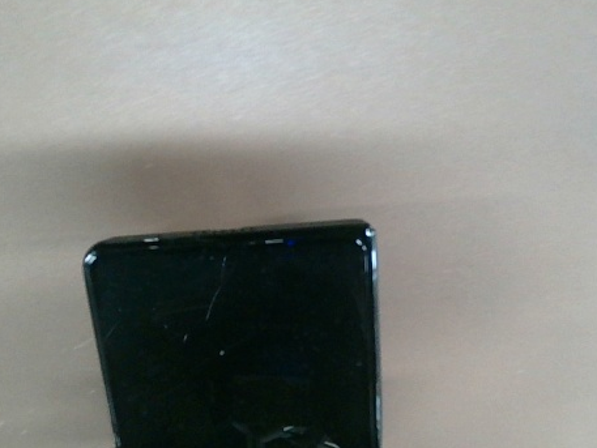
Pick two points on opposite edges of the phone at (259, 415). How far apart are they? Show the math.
True span: about 6.8 cm
Edge pixels: (114, 427), (379, 407)
Span in pixels = sqrt((379 - 114)^2 + (427 - 407)^2) = 266 px
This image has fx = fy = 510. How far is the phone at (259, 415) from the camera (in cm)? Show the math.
Distance from the camera = focal length * true span / span in pixels = 510 * 6.8 / 266 = 13.0 cm
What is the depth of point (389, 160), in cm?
17.8
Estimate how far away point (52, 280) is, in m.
0.179
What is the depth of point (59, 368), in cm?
18.9
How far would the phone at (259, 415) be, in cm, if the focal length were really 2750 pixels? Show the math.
Distance from the camera = focal length * true span / span in pixels = 2750 * 6.8 / 266 = 70.3 cm
